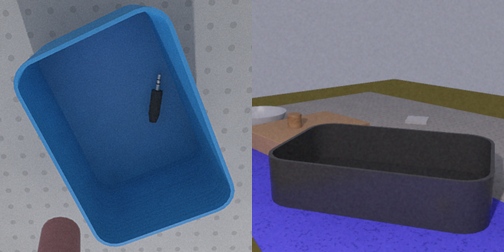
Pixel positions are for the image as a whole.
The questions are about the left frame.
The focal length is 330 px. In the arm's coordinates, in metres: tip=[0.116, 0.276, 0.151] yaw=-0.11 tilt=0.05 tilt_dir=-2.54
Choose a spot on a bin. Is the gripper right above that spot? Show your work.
Bin: pixel (115, 131)
Going straight down, the gripper lands at: (128, 89)
Gap right in the picture ~ -0.009 m
Gap up in the picture ~ -0.038 m
Picture right, in the arm's axes = (cos(yaw), sin(yaw)) = (cos(-0.11), sin(-0.11)) = (0.994, -0.110)
Picture up, in the arm's axes = (-sin(yaw), cos(yaw)) = (0.110, 0.994)
Move = gap right * picture right + gap up * picture up = -0.009 * (0.994, -0.110) + (-0.038) * (0.110, 0.994) = (-0.013, -0.037) m
Target = tip + move = (0.116, 0.276) + (-0.013, -0.037) = (0.103, 0.239) m
Distance to move = sqrt((-0.013)**2 + (-0.037)**2) = 0.039 m
Lined up (within 0.02 m)? 0.039 >= 0.02, so no
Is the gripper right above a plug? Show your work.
Plug: pixel (155, 101)
Going straight down, the gripper lands at: (128, 89)
Gap right in the picture ~ 0.022 m
Gap up in the picture ~ -0.007 m
Picture right, in the arm's axes = (cos(yaw), sin(yaw)) = (cos(-0.11), sin(-0.11)) = (0.994, -0.110)
Picture up, in the arm's axes = (-sin(yaw), cos(yaw)) = (0.110, 0.994)
Move = gap right * picture right + gap up * picture up = 0.022 * (0.994, -0.110) + (-0.007) * (0.110, 0.994) = (0.021, -0.009) m
Target = tip + move = (0.116, 0.276) + (0.021, -0.009) = (0.137, 0.267) m
Distance to move = sqrt(0.021**2 + (-0.009)**2) = 0.023 m
Lined up (within 0.02 m)? 0.023 >= 0.02, so no
